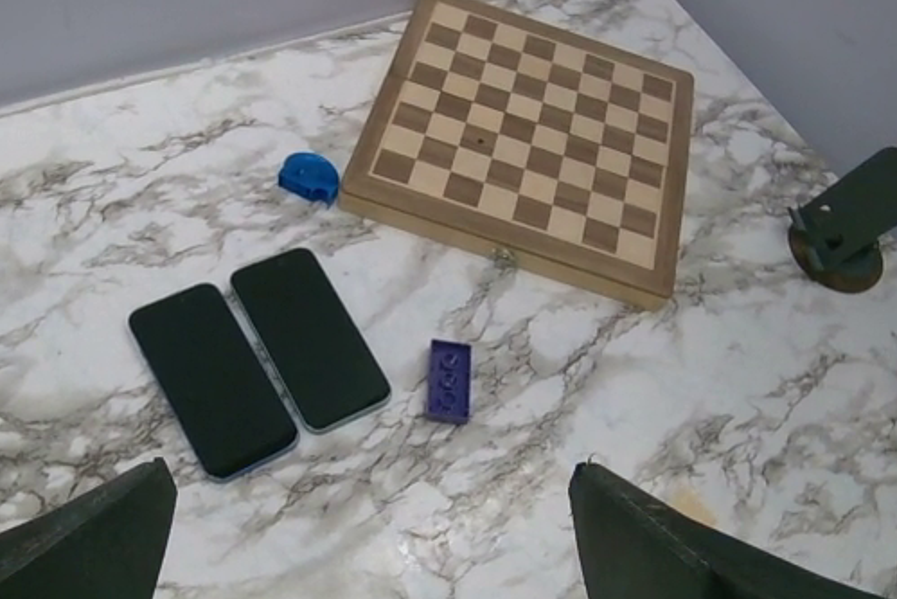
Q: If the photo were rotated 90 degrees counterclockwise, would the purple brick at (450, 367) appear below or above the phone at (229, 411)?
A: Above
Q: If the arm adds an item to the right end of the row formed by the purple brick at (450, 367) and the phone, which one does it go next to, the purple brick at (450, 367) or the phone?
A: The purple brick
